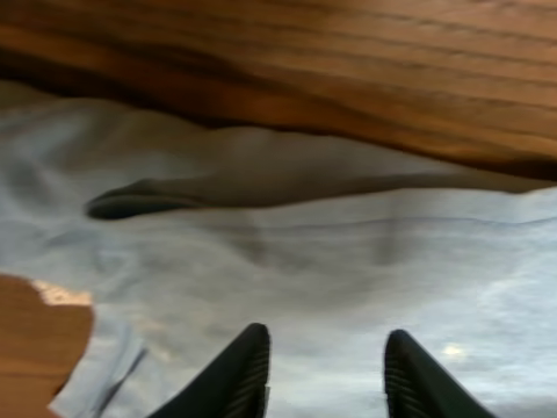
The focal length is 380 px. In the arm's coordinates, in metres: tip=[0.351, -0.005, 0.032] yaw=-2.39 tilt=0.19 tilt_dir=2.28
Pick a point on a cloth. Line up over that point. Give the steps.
Cloth: pixel (224, 228)
Where the gripper would land: (327, 275)
Gap right in the image ≈ -0.028 m
Gap up in the image ≈ 0.020 m
Image right, in the arm's axes = (cos(yaw), sin(yaw)) = (cos(-2.39), sin(-2.39)) = (-0.731, -0.683)
Image up, in the arm's axes = (-sin(yaw), cos(yaw)) = (0.683, -0.731)
Move = gap right × image right + gap up × image up = -0.028 × (-0.731, -0.683) + 0.020 × (0.683, -0.731) = (0.034, 0.005) m
New position = tip + move = (0.351, -0.005) + (0.034, 0.005) = (0.385, 0.000) m
Distance to move = √(0.034² + 0.005²) = 0.034 m
Lined up to begin with (within 0.02 m)? 0.034 ≥ 0.02, so no
